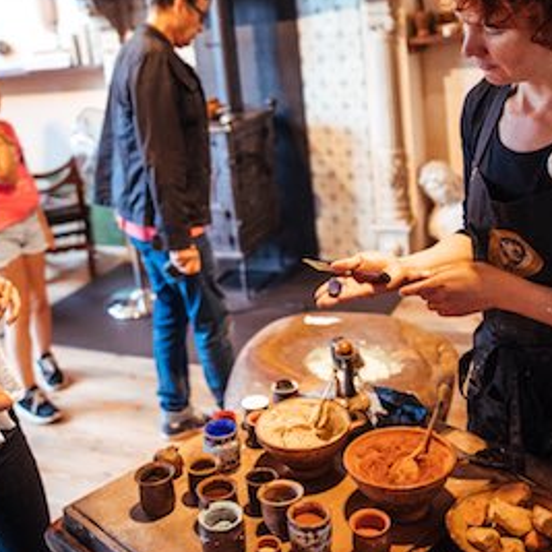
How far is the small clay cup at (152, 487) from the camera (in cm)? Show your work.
Edge pixels: (155, 461), (155, 520)
Actual size ≈ 11.0 cm
Size in the image = 520 − 461 = 59 px
Focal length ≈ 860 px
Distance = focal length × actual size ÷ size in the image = 860 × 11.0 ÷ 59 = 160.3 cm
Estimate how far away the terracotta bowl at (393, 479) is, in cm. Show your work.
Edge pixels: (342, 462), (458, 462)
Actual size ≈ 20.4 cm
Size in the image = 458 − 342 = 116 px
Distance = focal length × actual size ÷ size in the image = 860 × 20.4 ÷ 116 = 151.2 cm
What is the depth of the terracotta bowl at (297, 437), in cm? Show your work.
Edge pixels: (254, 429), (351, 429)
Actual size ≈ 18.6 cm
Size in the image = 351 − 254 = 97 px
Distance = focal length × actual size ÷ size in the image = 860 × 18.6 ÷ 97 = 164.9 cm
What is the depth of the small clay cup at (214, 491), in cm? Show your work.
Edge pixels: (196, 494), (236, 486)
Actual size ≈ 7.5 cm
Size in the image = √((236 − 196)² + (494 − 486)²) = 41 px
Distance = focal length × actual size ÷ size in the image = 860 × 7.5 ÷ 41 = 157.3 cm
